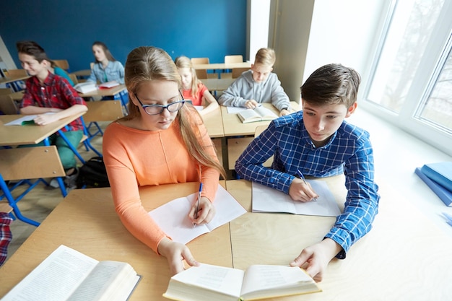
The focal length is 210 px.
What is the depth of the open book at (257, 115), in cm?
176.0
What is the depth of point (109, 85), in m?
3.033
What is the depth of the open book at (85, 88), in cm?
292.0
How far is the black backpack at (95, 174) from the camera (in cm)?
177.8
